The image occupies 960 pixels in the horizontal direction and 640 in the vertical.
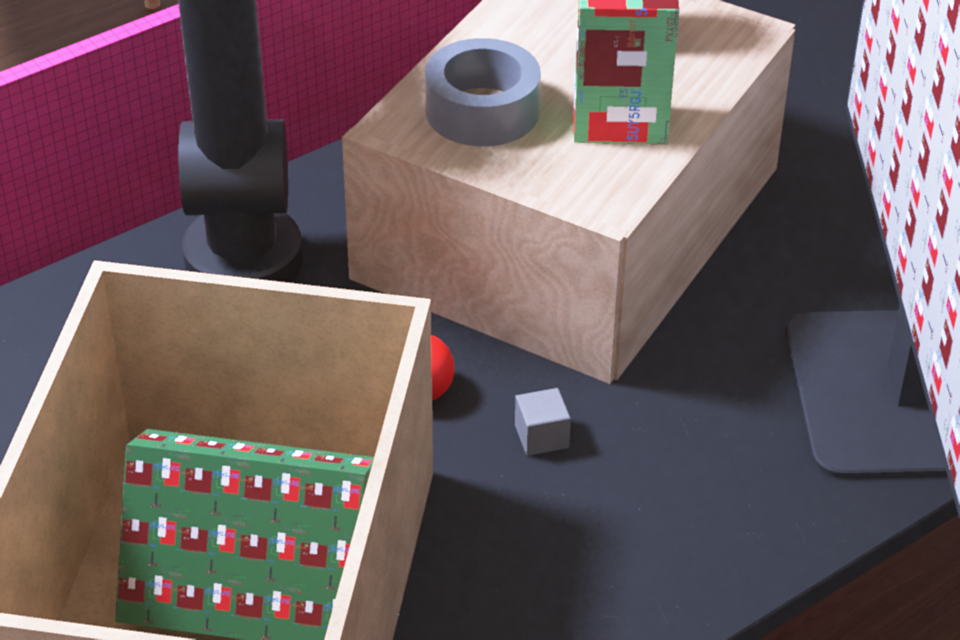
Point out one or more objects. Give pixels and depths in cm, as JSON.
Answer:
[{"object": "box", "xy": [624, 70], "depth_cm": 190.3}]

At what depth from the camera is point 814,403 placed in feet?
6.405

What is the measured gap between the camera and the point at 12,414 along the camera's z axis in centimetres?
194.9

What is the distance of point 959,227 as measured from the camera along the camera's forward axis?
1.678 m

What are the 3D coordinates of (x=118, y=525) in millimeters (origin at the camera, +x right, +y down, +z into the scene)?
(-329, 187, 1844)

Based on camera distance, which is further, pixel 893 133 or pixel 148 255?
pixel 148 255

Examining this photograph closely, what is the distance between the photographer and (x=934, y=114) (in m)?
1.750

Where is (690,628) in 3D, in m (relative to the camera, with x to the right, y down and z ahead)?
(0.183, 0.268, 1.765)

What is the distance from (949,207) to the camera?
170.8cm

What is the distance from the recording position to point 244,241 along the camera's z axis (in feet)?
6.709

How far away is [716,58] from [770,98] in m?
0.085

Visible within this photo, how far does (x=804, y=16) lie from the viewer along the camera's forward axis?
244.3cm

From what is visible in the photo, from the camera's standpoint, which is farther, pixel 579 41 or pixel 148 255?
pixel 148 255

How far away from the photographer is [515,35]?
6.869 feet

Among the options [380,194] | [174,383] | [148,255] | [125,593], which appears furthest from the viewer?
[148,255]

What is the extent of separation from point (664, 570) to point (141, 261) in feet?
2.172

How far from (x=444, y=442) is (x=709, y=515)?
0.260 meters

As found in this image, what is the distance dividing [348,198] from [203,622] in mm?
495
